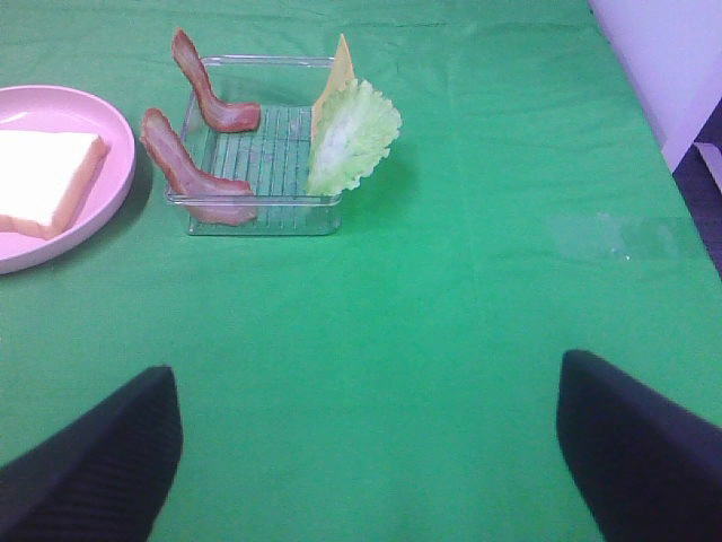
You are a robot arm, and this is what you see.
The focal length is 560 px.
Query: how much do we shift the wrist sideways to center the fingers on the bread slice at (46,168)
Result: Left by 0.237 m
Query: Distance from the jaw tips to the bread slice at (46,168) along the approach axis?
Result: 0.341 m
